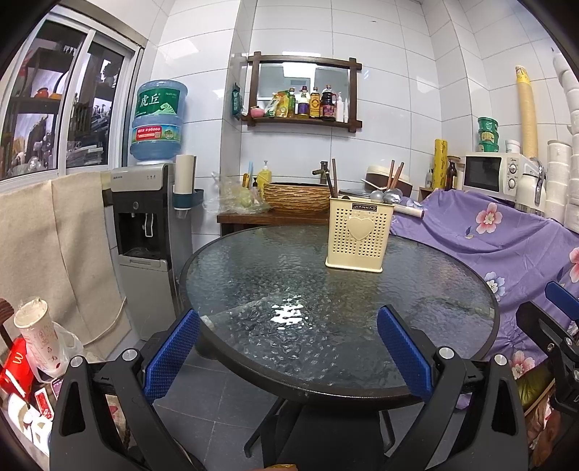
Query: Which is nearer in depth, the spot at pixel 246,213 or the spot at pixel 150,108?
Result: spot at pixel 150,108
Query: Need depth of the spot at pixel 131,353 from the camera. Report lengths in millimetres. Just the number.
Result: 63
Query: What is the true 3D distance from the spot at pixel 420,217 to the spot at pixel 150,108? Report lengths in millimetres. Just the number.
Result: 1324
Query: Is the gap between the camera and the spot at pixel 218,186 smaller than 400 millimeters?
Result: no
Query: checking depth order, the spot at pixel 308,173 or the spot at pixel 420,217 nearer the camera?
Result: spot at pixel 420,217
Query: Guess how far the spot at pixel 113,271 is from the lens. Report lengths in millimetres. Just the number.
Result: 819
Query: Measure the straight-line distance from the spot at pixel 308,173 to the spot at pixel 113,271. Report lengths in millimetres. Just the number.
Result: 1278
